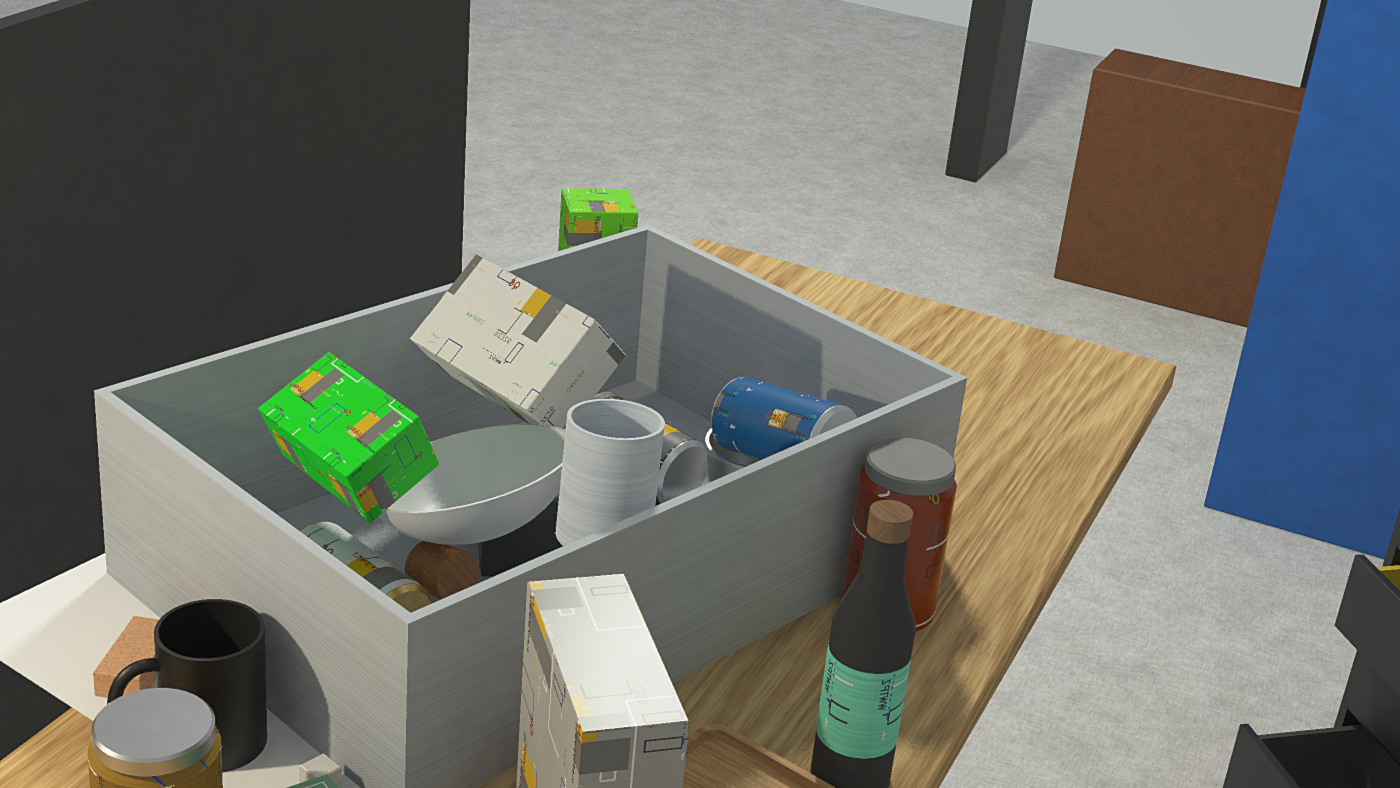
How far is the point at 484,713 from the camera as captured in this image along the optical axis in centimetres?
134.3

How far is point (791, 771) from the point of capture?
1400mm

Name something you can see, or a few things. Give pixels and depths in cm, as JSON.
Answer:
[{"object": "mug", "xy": [213, 677], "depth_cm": 131.9}, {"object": "bowl", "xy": [481, 478], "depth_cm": 159.8}]

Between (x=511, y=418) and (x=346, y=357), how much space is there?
9.00 inches

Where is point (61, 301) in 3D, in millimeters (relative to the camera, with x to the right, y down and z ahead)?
(-600, -87, 1786)

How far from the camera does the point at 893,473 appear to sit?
152.2 cm

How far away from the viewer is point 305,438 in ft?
4.803

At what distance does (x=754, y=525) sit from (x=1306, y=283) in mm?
1953

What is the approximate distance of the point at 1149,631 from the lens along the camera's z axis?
303.7 cm

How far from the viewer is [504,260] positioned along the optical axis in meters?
4.091

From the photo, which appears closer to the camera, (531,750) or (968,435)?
(531,750)

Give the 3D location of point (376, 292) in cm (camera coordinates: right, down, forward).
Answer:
(-39.2, -12.3, 230.5)

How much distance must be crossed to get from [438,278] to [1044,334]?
785 mm

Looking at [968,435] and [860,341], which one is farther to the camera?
[968,435]

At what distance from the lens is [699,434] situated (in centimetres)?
185.6

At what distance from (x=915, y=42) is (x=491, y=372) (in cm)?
439.2

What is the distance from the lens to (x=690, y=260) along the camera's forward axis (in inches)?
72.34

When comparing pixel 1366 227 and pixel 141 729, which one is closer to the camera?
pixel 141 729
